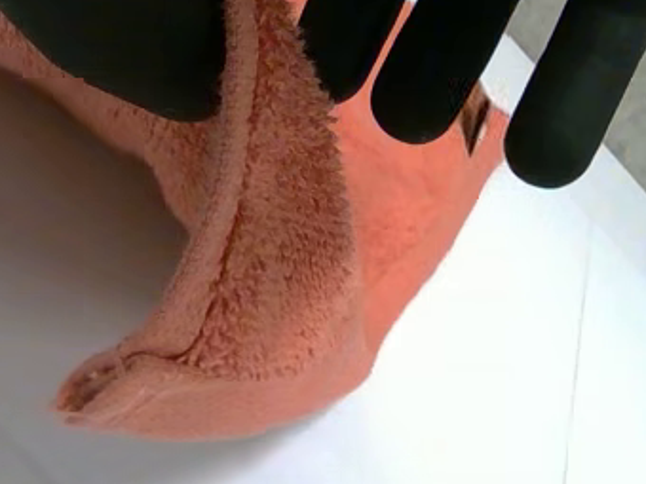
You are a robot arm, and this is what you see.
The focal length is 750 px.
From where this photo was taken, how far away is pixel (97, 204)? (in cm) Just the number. 19.1
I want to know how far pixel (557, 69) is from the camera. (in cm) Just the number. 11.9
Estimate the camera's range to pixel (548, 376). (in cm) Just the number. 30.9
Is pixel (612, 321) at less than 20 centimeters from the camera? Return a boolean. False
